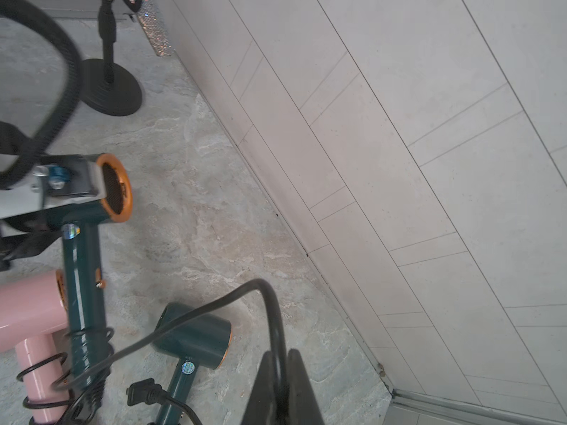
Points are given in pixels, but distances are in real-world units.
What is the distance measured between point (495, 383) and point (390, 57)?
0.617m

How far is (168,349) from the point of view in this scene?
1.150 ft

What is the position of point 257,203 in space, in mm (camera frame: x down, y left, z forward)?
(-19, 69, 606)

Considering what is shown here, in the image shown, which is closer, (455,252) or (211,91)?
(455,252)

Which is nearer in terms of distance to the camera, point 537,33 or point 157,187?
point 537,33

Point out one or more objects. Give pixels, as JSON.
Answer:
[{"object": "cord", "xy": [226, 298]}]

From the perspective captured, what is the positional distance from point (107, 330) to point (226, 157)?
0.426 metres

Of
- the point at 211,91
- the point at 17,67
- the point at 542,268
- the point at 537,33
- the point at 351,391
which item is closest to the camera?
the point at 537,33

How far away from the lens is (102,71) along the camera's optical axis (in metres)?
0.494

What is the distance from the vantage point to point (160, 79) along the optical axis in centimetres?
58.2

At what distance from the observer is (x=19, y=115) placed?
1.321 ft

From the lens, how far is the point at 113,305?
0.376 m

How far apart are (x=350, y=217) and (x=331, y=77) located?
0.264 meters

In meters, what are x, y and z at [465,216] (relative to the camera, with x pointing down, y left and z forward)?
(0.008, -0.296, 0.395)

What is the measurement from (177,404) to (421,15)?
616 millimetres

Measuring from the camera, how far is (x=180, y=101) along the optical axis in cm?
59.0

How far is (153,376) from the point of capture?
37.2 centimetres

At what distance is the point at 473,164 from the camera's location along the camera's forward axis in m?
0.360
